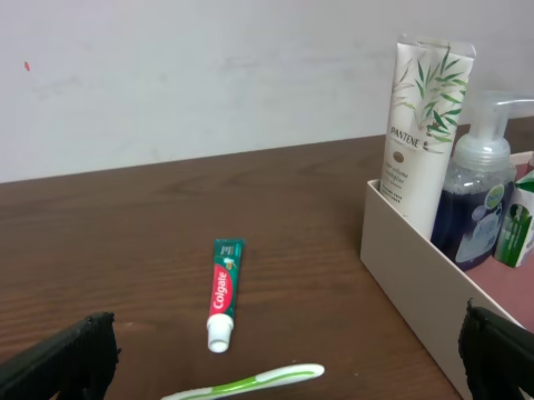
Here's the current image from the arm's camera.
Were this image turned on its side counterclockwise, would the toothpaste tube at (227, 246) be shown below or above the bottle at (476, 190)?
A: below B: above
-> A
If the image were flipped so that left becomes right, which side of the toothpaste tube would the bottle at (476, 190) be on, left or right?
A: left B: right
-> A
